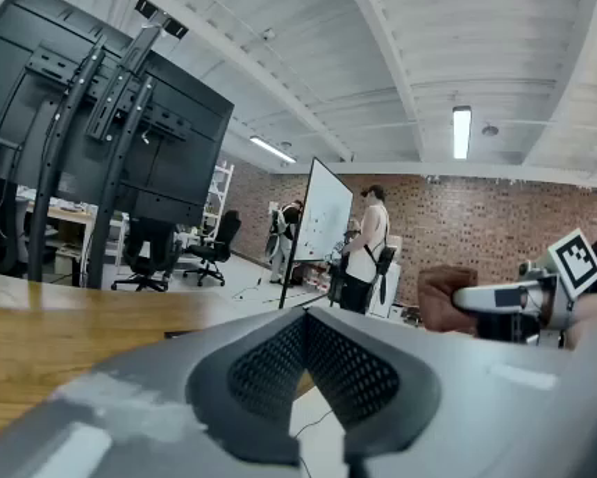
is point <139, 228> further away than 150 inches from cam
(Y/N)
N

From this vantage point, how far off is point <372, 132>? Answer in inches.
Roughly 119.8 inches.

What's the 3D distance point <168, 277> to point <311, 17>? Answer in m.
Just about 3.301 meters.

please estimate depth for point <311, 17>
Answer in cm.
That's 121.9 centimeters.

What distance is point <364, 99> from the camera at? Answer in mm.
Maybe 2261 millimeters.

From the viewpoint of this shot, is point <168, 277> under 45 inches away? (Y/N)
N

